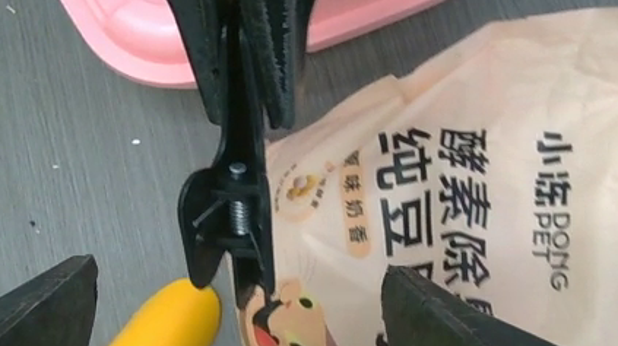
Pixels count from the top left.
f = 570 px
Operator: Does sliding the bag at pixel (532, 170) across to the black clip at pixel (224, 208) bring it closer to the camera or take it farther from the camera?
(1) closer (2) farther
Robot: (1) closer
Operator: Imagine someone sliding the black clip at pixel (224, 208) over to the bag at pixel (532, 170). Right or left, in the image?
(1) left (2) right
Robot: (2) right
